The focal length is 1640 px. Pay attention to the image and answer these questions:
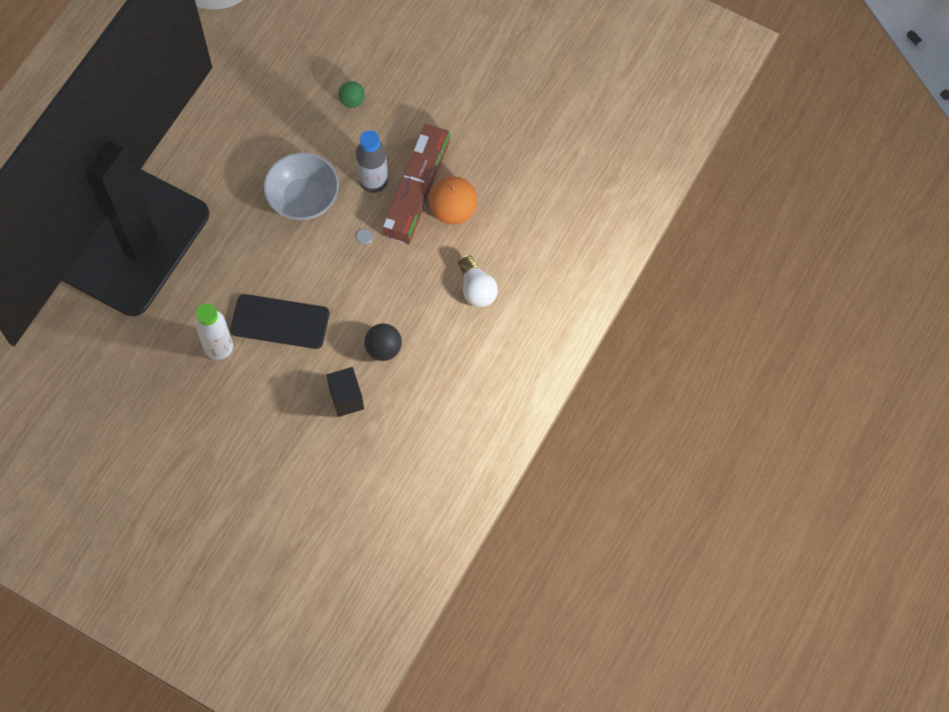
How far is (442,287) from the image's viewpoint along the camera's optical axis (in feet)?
8.28

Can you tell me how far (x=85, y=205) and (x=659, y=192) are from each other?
2.911 feet

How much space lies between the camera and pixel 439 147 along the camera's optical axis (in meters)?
2.57

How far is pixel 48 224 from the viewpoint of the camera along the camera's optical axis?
2.25 meters

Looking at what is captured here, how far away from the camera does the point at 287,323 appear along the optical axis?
249.1 centimetres

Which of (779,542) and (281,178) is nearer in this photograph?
(281,178)

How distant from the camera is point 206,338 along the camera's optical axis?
2.40 metres

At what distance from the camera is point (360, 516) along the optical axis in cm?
238.7

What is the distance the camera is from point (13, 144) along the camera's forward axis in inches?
102.72

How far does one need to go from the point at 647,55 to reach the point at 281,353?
78.0 cm

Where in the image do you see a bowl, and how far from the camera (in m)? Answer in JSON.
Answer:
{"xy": [301, 186], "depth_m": 2.582}

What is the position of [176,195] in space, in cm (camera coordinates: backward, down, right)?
(-256.7, -25.1, -46.7)

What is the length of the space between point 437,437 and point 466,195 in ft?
1.24

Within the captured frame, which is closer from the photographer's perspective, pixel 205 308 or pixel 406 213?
pixel 205 308

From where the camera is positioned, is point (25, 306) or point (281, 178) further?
point (281, 178)

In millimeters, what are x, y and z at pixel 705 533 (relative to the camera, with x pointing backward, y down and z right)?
(-3010, 326, 425)

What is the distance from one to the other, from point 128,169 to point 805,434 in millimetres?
1405

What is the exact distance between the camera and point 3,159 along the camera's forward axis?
259.9 cm

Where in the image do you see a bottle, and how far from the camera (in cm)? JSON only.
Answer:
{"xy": [213, 332], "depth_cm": 238.6}
